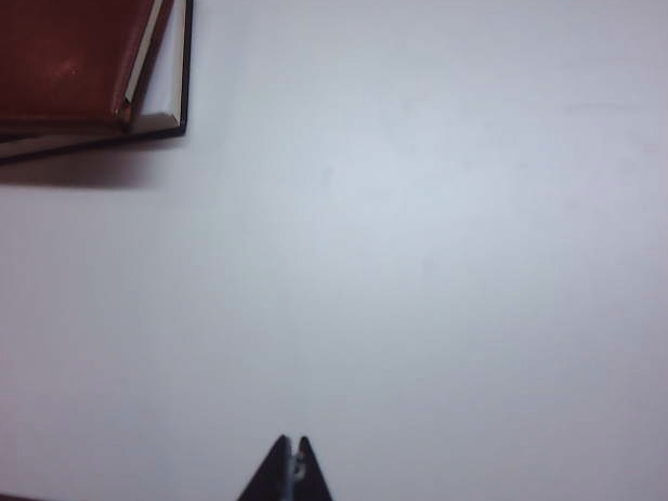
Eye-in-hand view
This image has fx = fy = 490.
straight-line distance the black book near <177, 86> to pixel <594, 239> (meters): 0.26
straight-line distance pixel <432, 297> to pixel <501, 28> (meters): 0.18
straight-line distance pixel <278, 406> to pixel <61, 26> (meters): 0.27
straight-line distance pixel <327, 5> to pixel <353, 205> (meters): 0.15
